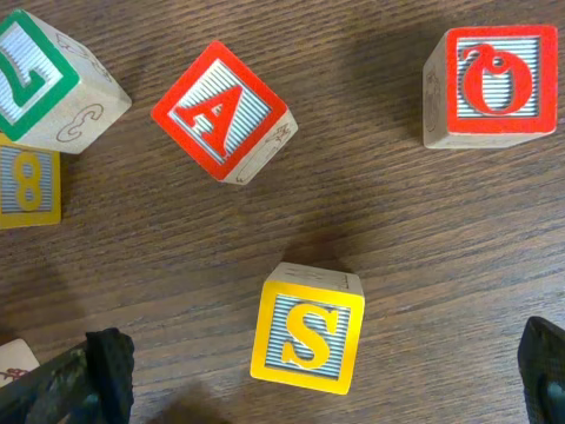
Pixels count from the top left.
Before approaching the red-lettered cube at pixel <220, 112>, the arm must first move 3 cm left and 5 cm up.
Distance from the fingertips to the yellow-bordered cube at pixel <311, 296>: 2 cm.
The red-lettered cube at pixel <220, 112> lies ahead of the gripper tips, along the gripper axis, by 4 cm.
